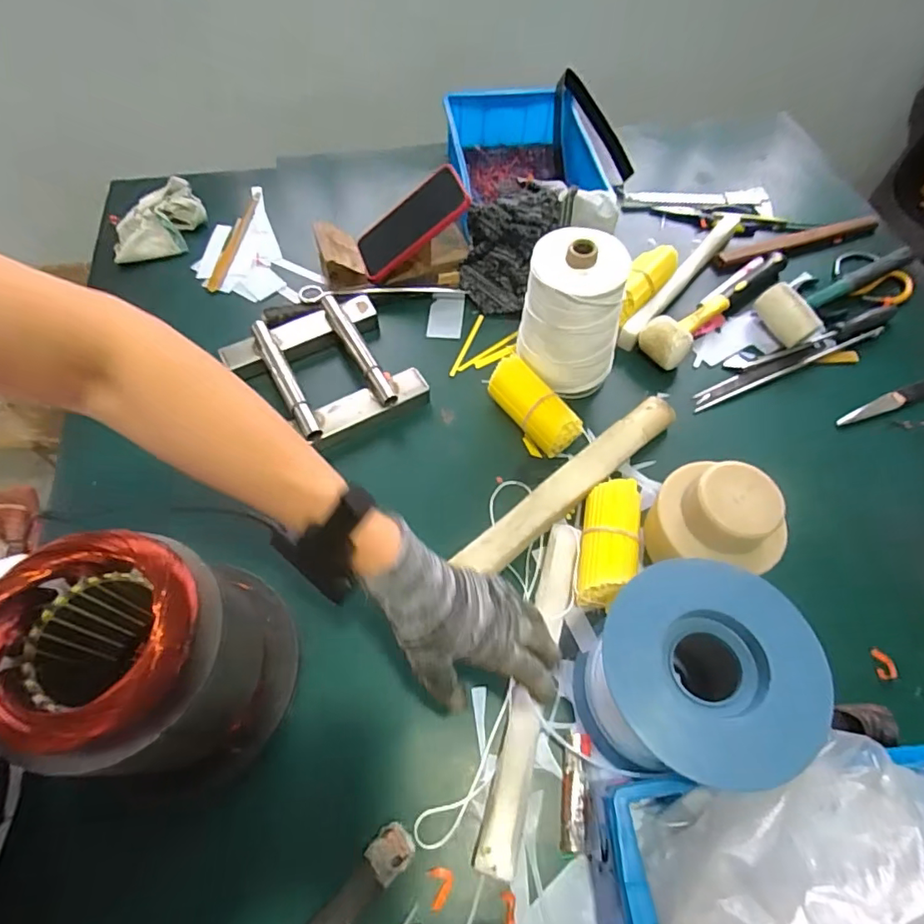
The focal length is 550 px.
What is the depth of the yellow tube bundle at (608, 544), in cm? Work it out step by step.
Opposite edges: (617, 478), (604, 608)
Actual size parallel to the image plane ≈ 13.1 cm
Apparent size = √((617 − 604)² + (608 − 478)²) = 131 px
Depth = focal length × actual size / apparent size = 550 × 13.1 / 131 = 55.0 cm
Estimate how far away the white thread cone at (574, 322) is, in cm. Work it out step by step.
Opposite edges: (594, 229), (562, 397)
Actual size parallel to the image plane ≈ 19.2 cm
Apparent size = √((594 − 562)² + (397 − 229)²) = 171 px
Depth = focal length × actual size / apparent size = 550 × 19.2 / 171 = 61.8 cm
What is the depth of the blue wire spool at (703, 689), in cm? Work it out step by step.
Opposite edges: (572, 674), (832, 674)
Actual size parallel to the image plane ≈ 20.7 cm
Apparent size = 832 − 572 = 260 px
Depth = focal length × actual size / apparent size = 550 × 20.7 / 260 = 43.8 cm
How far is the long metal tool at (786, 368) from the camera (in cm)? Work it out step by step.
Opposite edges: (693, 406), (882, 326)
Actual size parallel to the image plane ≈ 25.9 cm
Apparent size = √((882 − 693)² + (406 − 326)²) = 205 px
Depth = focal length × actual size / apparent size = 550 × 25.9 / 205 = 69.5 cm
